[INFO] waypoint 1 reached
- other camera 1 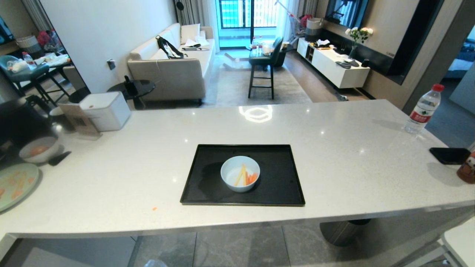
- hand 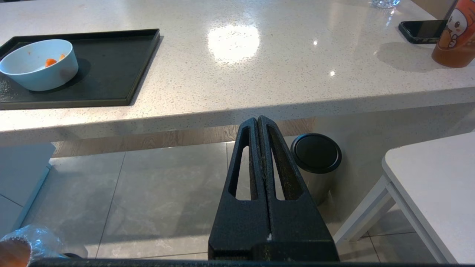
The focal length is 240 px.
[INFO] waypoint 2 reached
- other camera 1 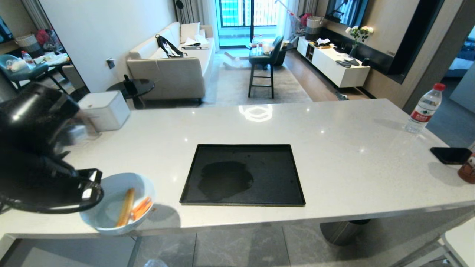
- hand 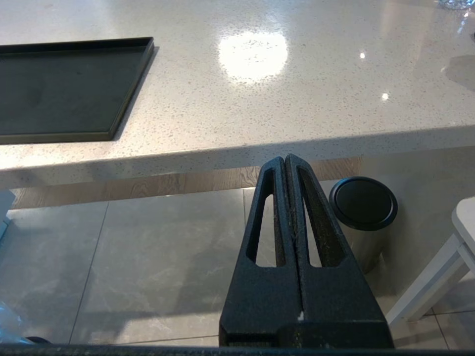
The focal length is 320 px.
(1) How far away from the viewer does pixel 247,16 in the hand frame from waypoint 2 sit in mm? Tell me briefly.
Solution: Estimated at 616 millimetres.
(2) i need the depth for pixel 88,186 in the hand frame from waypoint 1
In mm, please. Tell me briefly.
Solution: It's about 1220 millimetres away.
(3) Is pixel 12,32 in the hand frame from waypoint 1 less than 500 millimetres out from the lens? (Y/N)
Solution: N
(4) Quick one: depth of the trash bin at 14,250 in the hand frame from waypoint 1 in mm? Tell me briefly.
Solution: 821 millimetres.
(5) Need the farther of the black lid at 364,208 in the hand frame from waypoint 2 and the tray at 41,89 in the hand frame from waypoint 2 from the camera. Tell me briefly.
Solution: The black lid, I'd say.
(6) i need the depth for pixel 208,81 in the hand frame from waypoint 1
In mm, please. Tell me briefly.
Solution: It's about 438 millimetres away.
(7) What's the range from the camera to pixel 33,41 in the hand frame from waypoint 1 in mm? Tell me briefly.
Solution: 558 millimetres.
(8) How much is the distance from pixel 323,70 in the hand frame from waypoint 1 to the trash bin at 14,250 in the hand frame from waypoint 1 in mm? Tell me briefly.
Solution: The distance is about 1138 millimetres.
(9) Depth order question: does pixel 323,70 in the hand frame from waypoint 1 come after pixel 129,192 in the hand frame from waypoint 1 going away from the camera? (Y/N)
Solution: N
